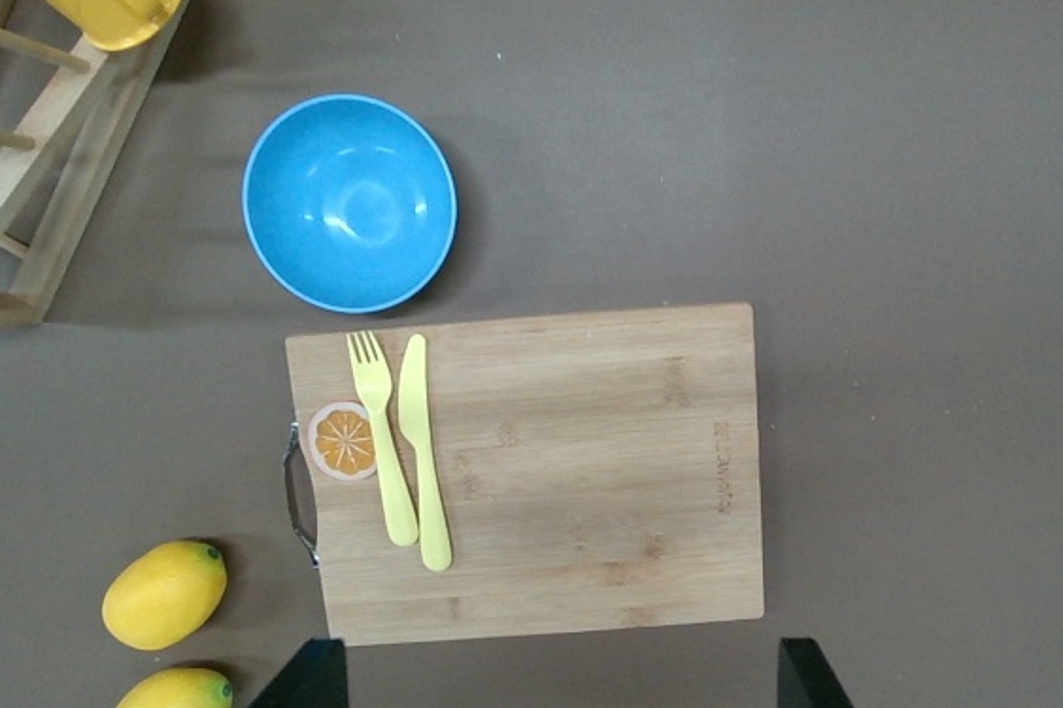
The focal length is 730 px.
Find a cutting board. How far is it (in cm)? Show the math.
Location: (569, 465)
Opposite edges: (313, 490), (758, 461)
Span in pixels = √((758 - 313)² + (490 - 461)²) = 446 px
Actual span ≈ 32.4 cm
Depth = focal length · actual span / span in pixels = 730 · 32.4 / 446 = 53.0 cm
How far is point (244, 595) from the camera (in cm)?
55.8
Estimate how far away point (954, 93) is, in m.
0.51
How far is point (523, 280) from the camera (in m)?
0.52
